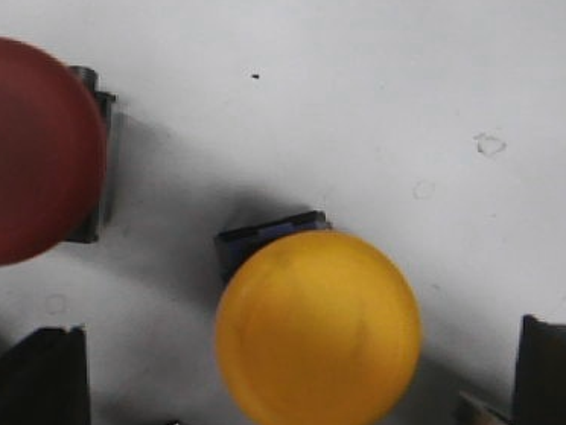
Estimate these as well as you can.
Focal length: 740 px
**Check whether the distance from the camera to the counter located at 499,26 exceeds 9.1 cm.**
yes

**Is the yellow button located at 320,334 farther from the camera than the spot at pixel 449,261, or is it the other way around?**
spot at pixel 449,261

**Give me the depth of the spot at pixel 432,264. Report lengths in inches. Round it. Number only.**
8

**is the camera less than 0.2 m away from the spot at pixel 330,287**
yes

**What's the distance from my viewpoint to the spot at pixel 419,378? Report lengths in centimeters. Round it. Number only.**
21

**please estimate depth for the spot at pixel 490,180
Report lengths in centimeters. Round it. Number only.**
21

